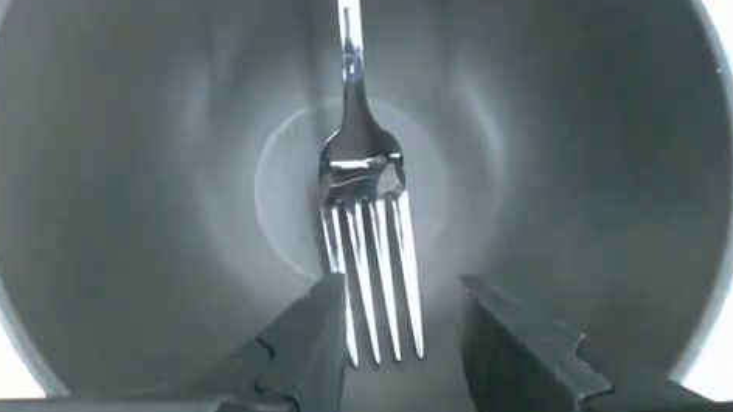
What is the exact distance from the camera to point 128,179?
131 mm

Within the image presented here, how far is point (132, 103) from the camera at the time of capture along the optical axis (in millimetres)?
130

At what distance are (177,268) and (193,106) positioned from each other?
4.6 cm

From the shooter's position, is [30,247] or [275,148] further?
[275,148]

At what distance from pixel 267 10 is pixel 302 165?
47mm

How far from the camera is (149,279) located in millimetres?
131

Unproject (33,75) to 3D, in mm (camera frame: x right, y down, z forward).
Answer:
(-73, -28, 108)

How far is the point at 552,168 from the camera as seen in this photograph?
0.476ft

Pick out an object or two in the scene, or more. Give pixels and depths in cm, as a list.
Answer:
- silver fork (362,221): 15.6 cm

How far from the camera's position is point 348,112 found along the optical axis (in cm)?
15.6

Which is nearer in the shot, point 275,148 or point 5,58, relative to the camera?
point 5,58

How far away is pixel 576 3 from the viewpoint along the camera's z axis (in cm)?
12.6

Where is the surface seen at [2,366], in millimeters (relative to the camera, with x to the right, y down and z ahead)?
(-110, 48, 148)

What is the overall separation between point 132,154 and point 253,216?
0.040m

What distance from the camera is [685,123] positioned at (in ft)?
0.377

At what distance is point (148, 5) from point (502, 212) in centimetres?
11.3

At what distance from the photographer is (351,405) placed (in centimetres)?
14.0

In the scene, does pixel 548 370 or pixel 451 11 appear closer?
pixel 548 370
